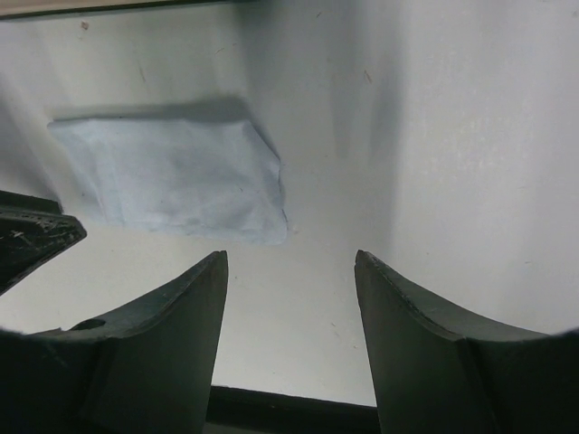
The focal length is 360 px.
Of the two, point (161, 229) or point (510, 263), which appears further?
point (161, 229)

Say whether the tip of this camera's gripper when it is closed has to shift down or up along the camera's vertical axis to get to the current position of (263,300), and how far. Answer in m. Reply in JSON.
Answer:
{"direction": "down", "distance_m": 0.034}

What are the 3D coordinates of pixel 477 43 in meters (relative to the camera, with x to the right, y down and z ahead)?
(0.073, -0.070, 0.140)

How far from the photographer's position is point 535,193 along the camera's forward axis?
6.19 inches

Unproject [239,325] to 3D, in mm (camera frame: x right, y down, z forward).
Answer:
(-36, 71, 237)

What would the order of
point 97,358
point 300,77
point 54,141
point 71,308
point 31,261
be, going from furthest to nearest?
point 71,308 → point 54,141 → point 31,261 → point 300,77 → point 97,358

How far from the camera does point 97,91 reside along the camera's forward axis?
0.19 m

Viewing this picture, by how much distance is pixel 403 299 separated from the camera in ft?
0.30

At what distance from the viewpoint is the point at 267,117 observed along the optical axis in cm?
17.4

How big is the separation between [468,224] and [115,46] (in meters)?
0.20

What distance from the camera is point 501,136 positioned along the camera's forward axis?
0.496 feet

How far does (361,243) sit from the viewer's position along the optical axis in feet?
0.62

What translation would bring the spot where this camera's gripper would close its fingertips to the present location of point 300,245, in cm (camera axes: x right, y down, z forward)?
(0.5, -0.2, 5.0)

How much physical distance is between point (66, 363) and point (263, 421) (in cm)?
26.4

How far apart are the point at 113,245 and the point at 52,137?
0.247ft

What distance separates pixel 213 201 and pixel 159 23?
92 mm

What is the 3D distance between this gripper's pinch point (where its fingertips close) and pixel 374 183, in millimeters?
59

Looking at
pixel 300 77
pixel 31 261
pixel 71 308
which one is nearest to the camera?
pixel 300 77

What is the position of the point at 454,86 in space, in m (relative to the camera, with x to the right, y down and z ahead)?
(0.068, -0.056, 0.148)

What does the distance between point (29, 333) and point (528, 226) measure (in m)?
0.38

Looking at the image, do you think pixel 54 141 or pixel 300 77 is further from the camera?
pixel 54 141

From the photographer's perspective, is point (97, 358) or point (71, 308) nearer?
point (97, 358)

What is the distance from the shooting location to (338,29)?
150 millimetres

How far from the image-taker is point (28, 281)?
0.28 metres

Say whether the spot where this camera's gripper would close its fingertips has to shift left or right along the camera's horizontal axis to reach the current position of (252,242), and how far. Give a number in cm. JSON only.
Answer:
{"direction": "left", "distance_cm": 2.3}

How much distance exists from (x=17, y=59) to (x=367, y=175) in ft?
0.67

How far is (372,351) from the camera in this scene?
0.390 feet
